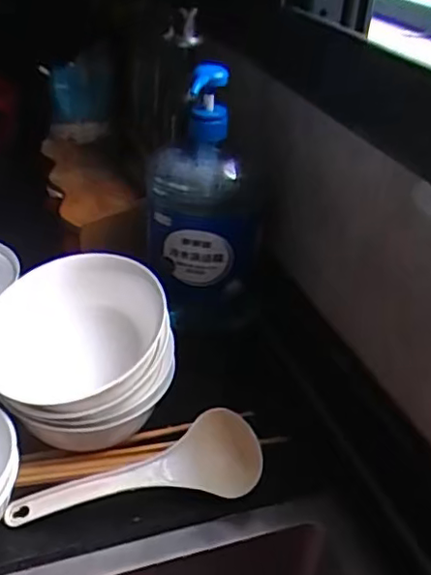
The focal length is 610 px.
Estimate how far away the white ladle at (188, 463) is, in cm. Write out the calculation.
Opposite edges: (6, 509), (262, 475)
Physical size ≈ 20.9 cm
Size in pixels = √((262 - 6)² + (509 - 475)²) = 258 px
Depth = focal length · physical size / size in pixels = 610 · 20.9 / 258 = 49.4 cm
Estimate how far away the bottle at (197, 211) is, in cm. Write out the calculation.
Opposite edges: (204, 62), (202, 329)
Physical size ≈ 26.6 cm
Size in pixels = √((204 - 202)² + (329 - 62)²) = 267 px
Depth = focal length · physical size / size in pixels = 610 · 26.6 / 267 = 60.8 cm
